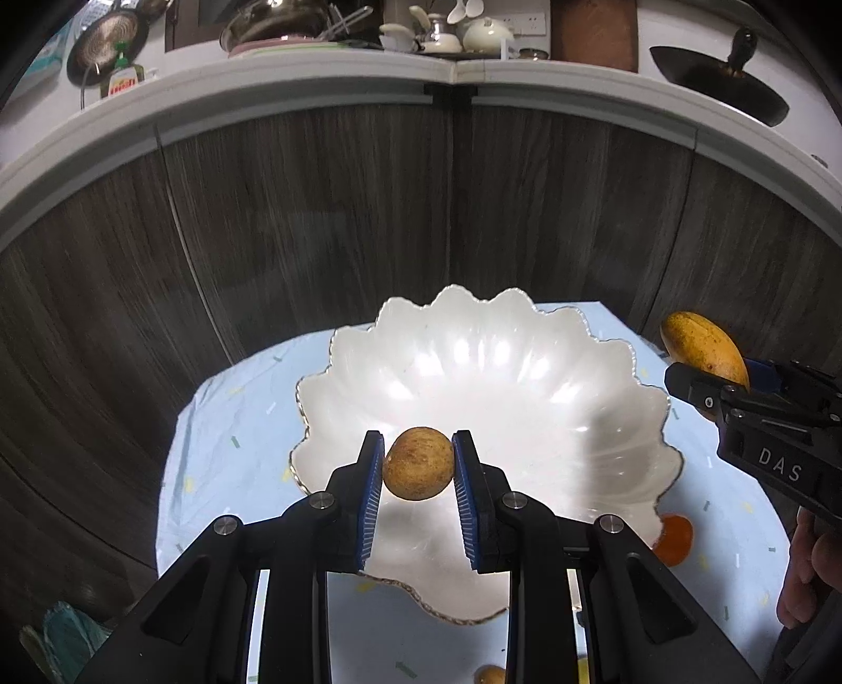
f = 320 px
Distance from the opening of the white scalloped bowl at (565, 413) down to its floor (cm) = 6.1 cm
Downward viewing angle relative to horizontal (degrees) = 39°
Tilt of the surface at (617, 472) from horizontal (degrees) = 43°
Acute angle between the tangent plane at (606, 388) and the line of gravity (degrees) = 32°
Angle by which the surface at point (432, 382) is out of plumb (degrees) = 64°
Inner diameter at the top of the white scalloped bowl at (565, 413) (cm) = 26.1 cm
